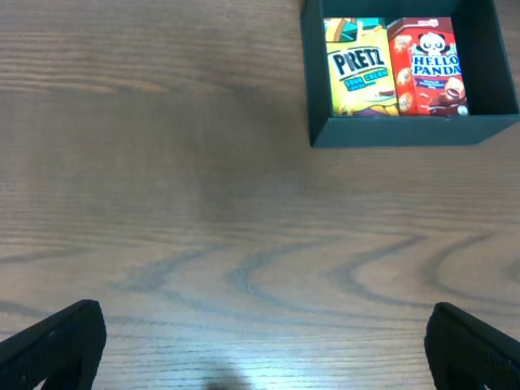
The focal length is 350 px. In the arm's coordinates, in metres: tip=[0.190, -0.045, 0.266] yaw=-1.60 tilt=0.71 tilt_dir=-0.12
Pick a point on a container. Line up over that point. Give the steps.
Container: at (412, 130)
Where the gripper would land: (238, 293)
Error right in the image ≈ 0.174 m
Error up in the image ≈ 0.165 m
Image right, in the arm's axes = (cos(yaw), sin(yaw)) = (cos(-1.60), sin(-1.60)) = (-0.029, -1.000)
Image up, in the arm's axes = (-sin(yaw), cos(yaw)) = (1.000, -0.029)
Move = error right × image right + error up × image up = 0.174 × (-0.029, -1.000) + 0.165 × (1.000, -0.029) = (0.160, -0.179) m
Target = tip + move = (0.190, -0.045) + (0.160, -0.179) = (0.350, -0.224) m
Distance to move = √(0.160² + (-0.179)²) = 0.240 m
Already lined up (within 0.02 m)? 0.240 ≥ 0.02, so no
